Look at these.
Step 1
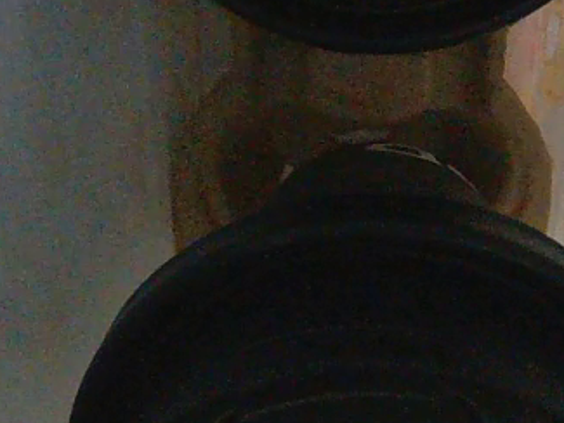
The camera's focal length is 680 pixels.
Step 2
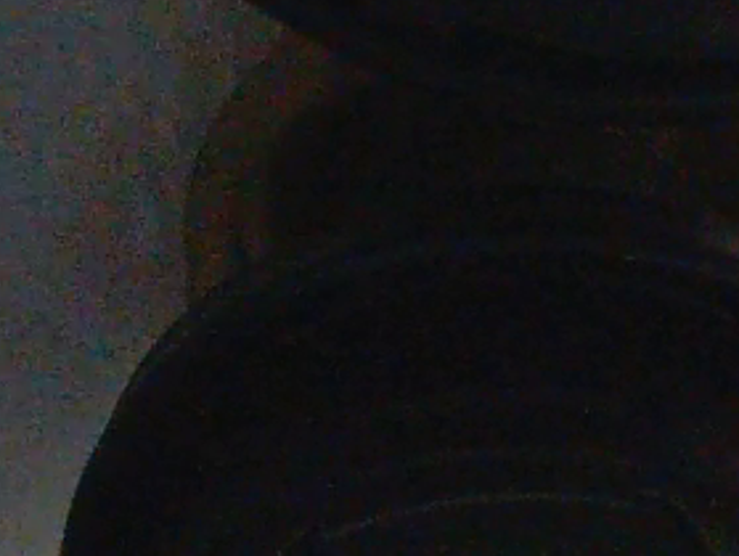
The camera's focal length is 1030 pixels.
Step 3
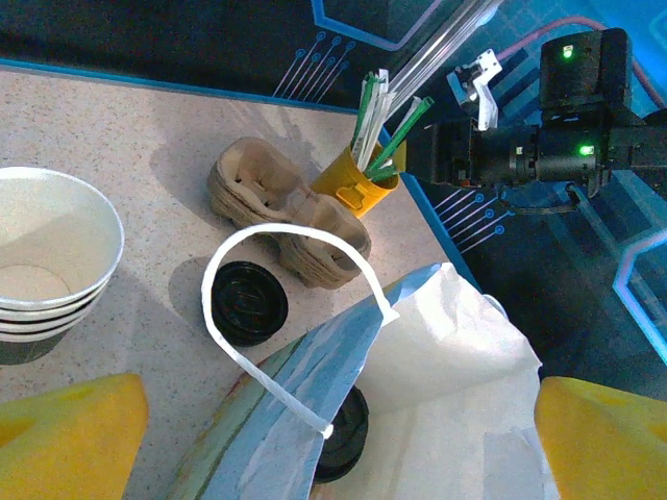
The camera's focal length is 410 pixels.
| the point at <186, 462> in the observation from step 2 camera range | 9 centimetres. |
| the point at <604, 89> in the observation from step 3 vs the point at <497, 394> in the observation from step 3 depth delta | 6 centimetres. |
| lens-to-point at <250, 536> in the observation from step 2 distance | 7 centimetres. |
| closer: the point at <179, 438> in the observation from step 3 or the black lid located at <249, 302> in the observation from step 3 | The point at <179, 438> in the observation from step 3. |
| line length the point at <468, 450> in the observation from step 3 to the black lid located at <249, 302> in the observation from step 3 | 26 centimetres. |
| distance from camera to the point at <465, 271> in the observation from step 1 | 8 centimetres. |
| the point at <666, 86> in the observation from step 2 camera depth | 6 centimetres. |
